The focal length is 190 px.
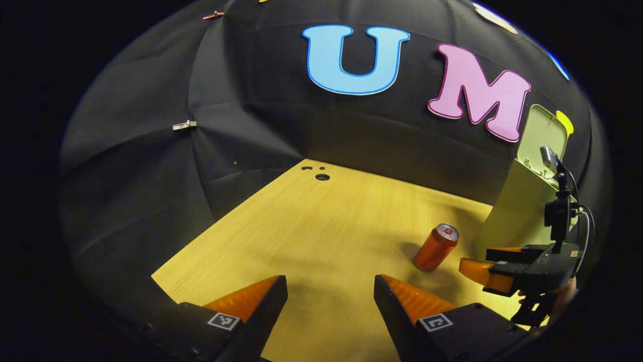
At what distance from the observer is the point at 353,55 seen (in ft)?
1.491

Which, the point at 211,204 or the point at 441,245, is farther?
the point at 211,204

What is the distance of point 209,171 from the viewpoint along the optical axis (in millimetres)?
709

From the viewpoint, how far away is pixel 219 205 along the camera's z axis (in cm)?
77.2

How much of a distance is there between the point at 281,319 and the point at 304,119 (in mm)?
681

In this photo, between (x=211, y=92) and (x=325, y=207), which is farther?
(x=211, y=92)

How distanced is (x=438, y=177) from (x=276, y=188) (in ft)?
1.915

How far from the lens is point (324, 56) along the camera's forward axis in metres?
0.483

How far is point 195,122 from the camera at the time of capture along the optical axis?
0.600 meters

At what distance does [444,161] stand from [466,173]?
11.0cm

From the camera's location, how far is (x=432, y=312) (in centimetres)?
7.1

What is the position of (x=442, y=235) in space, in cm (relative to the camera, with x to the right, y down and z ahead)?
(22.1, 10.9, 27.3)

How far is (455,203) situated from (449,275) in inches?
15.31

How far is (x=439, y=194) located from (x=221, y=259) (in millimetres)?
745

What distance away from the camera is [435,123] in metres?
0.486

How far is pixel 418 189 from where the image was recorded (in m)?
0.650

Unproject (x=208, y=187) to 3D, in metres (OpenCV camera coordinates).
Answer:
(-0.509, 0.025, 0.722)

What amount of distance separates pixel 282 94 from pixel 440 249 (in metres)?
0.720

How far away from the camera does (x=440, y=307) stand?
75mm

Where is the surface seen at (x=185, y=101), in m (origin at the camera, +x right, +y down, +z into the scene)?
(-0.540, -0.373, 0.531)

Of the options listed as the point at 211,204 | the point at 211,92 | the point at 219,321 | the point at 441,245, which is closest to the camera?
the point at 219,321

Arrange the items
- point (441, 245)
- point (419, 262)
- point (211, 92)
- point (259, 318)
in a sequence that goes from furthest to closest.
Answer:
point (211, 92) → point (419, 262) → point (441, 245) → point (259, 318)

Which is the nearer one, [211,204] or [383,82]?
[383,82]
